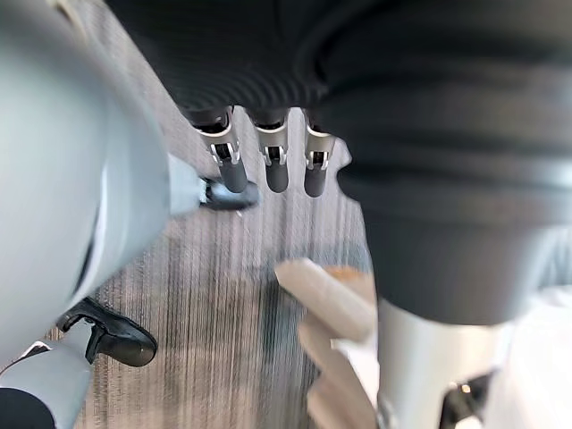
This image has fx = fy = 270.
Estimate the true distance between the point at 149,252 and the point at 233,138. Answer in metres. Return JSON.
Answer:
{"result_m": 0.488}
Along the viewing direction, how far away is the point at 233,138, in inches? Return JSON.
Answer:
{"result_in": 5.4}
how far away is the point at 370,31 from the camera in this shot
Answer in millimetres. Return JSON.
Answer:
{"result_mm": 47}
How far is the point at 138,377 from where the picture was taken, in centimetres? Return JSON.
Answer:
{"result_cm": 55.8}
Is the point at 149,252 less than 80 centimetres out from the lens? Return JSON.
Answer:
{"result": true}
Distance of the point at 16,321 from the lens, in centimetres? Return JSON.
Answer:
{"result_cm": 12.5}
